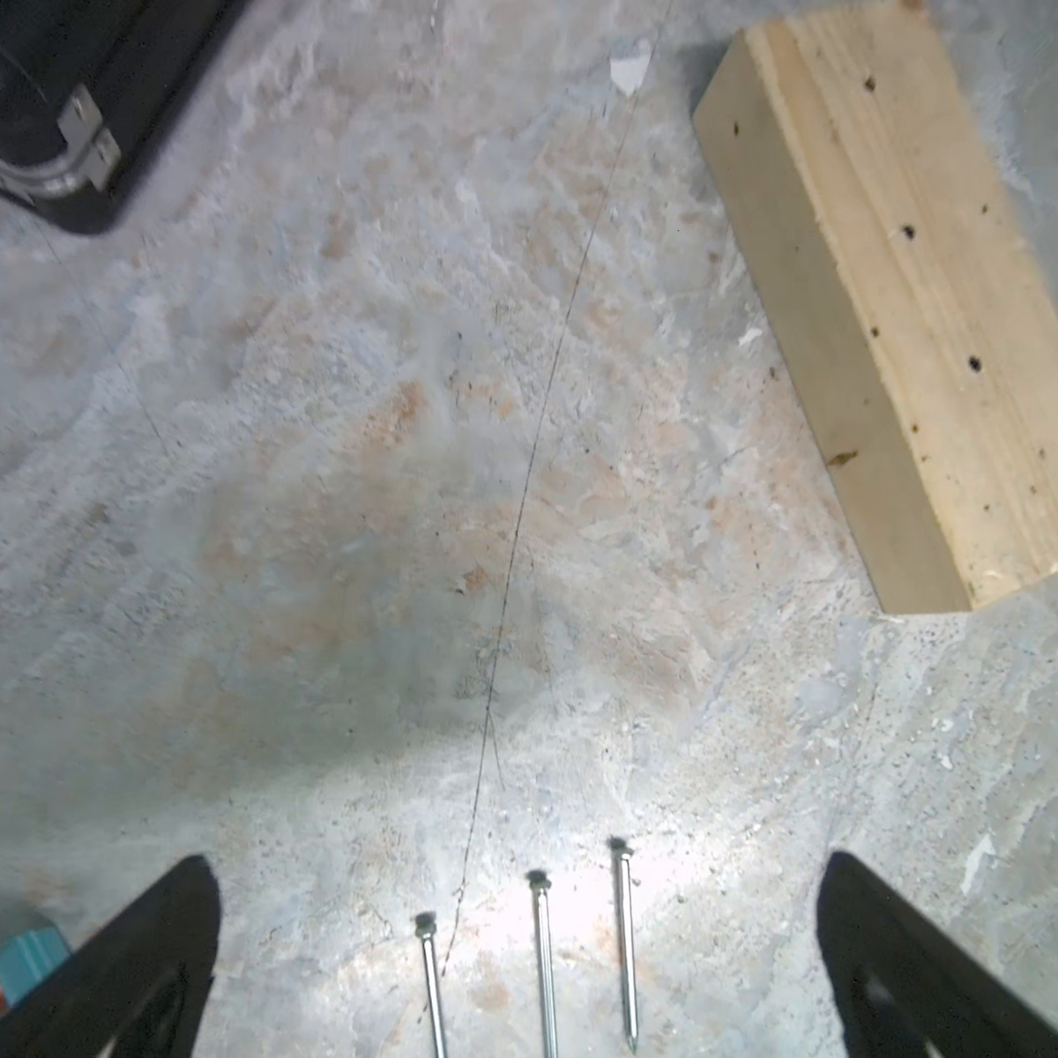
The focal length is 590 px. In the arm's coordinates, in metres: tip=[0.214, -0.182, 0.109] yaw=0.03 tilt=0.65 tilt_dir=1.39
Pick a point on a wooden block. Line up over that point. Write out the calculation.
Wooden block: pixel (893, 266)
Spot straight below the gripper: (466, 757)
Gap right in the image ≈ 0.138 m
Gap up in the image ≈ 0.151 m
Image right, in the arm's axes = (cos(yaw), sin(yaw)) = (cos(0.03), sin(0.03)) = (1.000, 0.030)
Image up, in the arm's axes = (-sin(yaw), cos(yaw)) = (-0.030, 1.000)
Move = gap right * image right + gap up * image up = 0.138 * (1.000, 0.030) + 0.151 * (-0.030, 1.000) = (0.133, 0.155) m
Goal = tip + move = (0.214, -0.182) + (0.133, 0.155) = (0.347, -0.027) m
Distance to move = sqrt(0.133^2 + 0.155^2) = 0.204 m
Lined up before the move (within 0.02 m)? 0.204 >= 0.02, so no
